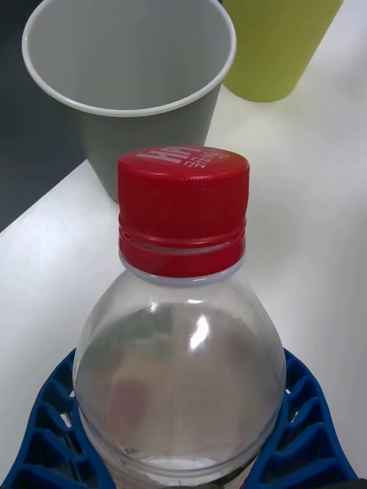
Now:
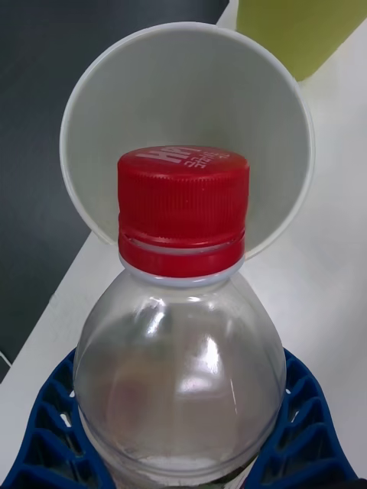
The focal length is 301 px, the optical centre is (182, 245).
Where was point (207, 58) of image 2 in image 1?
[167, 9]
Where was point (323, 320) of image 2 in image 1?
[273, 304]
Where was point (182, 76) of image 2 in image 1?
[150, 32]
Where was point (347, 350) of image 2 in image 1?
[298, 342]
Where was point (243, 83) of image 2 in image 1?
[194, 32]
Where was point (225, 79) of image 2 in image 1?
[182, 33]
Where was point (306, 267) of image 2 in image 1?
[260, 248]
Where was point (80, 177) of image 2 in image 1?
[40, 57]
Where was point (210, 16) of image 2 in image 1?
hidden
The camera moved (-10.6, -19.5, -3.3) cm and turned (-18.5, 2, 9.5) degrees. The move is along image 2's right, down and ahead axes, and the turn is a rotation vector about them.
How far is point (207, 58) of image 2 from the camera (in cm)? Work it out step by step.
In image 1: (167, 9)
Lens distortion: small
Without the rotation = (167, 9) rotated by (18.5, -2, -9.5) degrees = (82, -203)
Parallax in y = -203 − 58 = -261 px
Pixels from centre = -203 − 245 = -448 px
Depth = (focal length × move down − pixels from centre × move ahead) / parallax = (301 × (-19.5) − (-448) × (-3.3)) / (-261) = (-5869.5 − 1478.4) / (-261) = -7347.9 / (-261) = 28.2 cm
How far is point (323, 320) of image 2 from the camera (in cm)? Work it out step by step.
In image 1: (273, 304)
Lens distortion: small
Without the rotation = (273, 304) rotated by (18.5, -2, -9.5) degrees = (262, 191)
Parallax in y = 191 − 320 = -129 px
Pixels from centre = 191 − 245 = -54 px
Depth = (focal length × move down − pixels from centre × move ahead) / parallax = (301 × (-19.5) − (-54) × (-3.3)) / (-129) = (-5869.5 − 178.2) / (-129) = -6047.7 / (-129) = 46.9 cm
